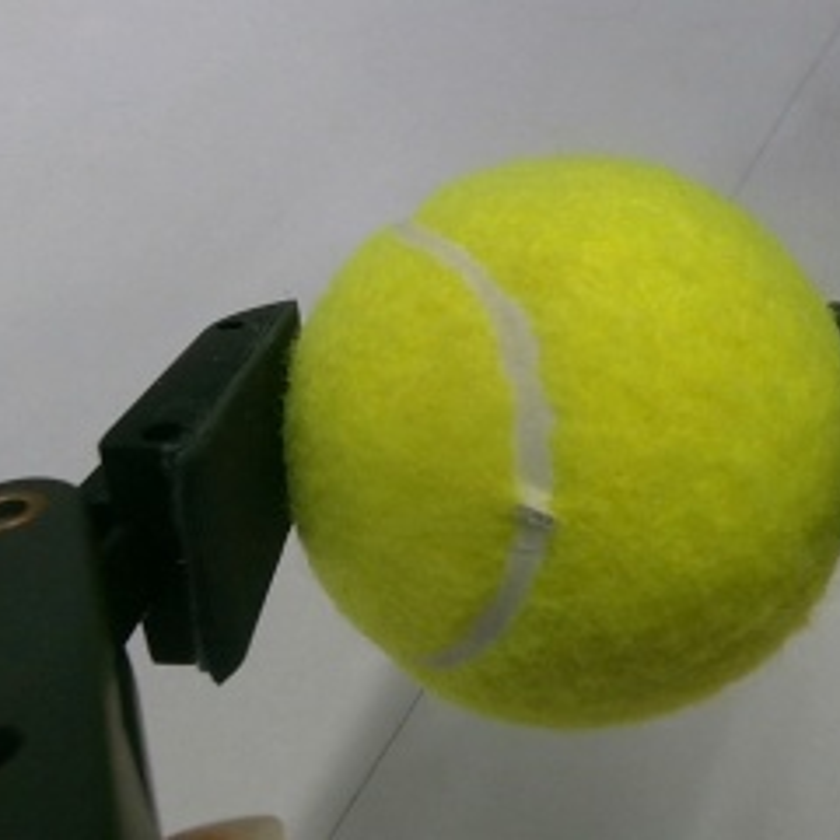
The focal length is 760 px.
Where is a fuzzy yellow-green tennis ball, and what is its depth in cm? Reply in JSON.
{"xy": [575, 414], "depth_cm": 7.3}
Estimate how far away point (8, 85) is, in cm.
23.0
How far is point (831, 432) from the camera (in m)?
0.081
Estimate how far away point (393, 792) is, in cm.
15.1
